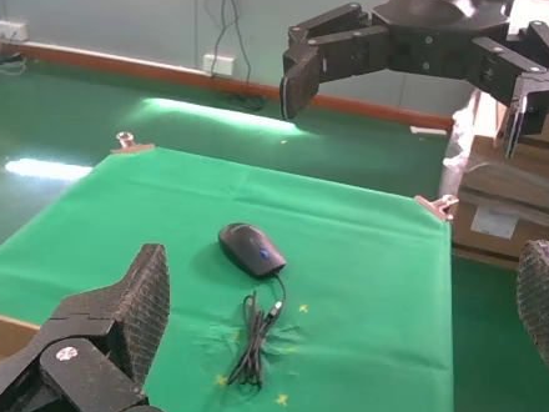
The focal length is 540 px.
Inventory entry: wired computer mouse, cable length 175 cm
What is the depth value of point (24, 150) (feet)? Tell me briefly. Depth: 8.8 feet.
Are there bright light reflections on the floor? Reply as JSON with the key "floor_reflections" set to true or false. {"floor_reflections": true}
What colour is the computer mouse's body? Black or dark grey
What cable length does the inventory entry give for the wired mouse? The inventory entry gives a cable length of 175 cm.
Am I right that the mouse seen at (252, 250) is closer to the camera than point (191, 131), or not? Yes
closer to camera: point (33, 291) or point (164, 120)? Tell me briefly. Closer: point (33, 291)
which of point (476, 122) and point (174, 101) does the camera see from farther away
Tell me briefly. Looks like point (174, 101).
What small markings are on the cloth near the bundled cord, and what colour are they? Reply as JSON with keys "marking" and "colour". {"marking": "small star or cross shapes", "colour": "yellow"}
